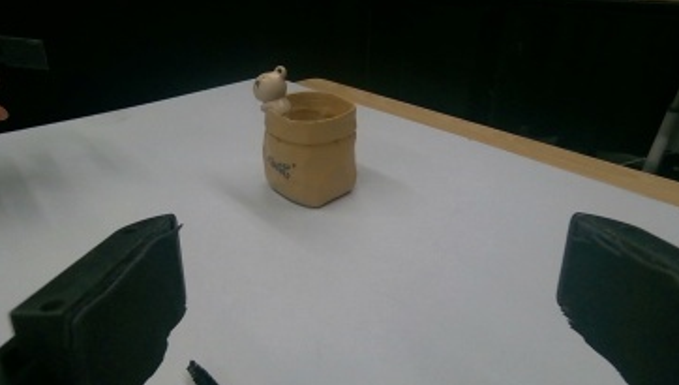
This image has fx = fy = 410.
- What depth does the camera see point (531, 252) at in m? No need to be exact. Leave out the unit.
= 0.29
- Check whether the distance from the camera to point (580, 134) exceeds 1 meter. Return a boolean.
= true
- Determine whether point (222, 376) or point (156, 111) is closer to the camera.
= point (222, 376)
- Please compute the straight-line distance between point (220, 107) and point (531, 252). [m] No need to be exact. Leave out the unit.
= 0.46
- What's the as-the-crow-flies distance from point (222, 376) to point (505, 369) in m? No need to be exact. Leave out the unit.
= 0.15
